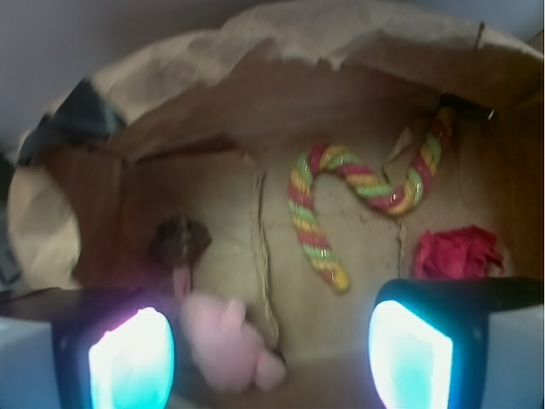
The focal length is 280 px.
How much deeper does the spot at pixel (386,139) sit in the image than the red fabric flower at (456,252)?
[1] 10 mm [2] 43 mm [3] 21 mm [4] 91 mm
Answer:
[2] 43 mm
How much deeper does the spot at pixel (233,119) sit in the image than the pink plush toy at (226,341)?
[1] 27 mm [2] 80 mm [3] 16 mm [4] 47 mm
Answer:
[4] 47 mm
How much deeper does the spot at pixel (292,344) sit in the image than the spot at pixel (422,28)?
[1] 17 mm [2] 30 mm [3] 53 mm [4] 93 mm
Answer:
[4] 93 mm
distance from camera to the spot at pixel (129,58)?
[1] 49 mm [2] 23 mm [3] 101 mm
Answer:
[3] 101 mm
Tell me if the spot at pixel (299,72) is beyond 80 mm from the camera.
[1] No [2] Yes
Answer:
[2] Yes
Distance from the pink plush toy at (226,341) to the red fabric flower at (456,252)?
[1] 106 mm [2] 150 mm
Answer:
[2] 150 mm
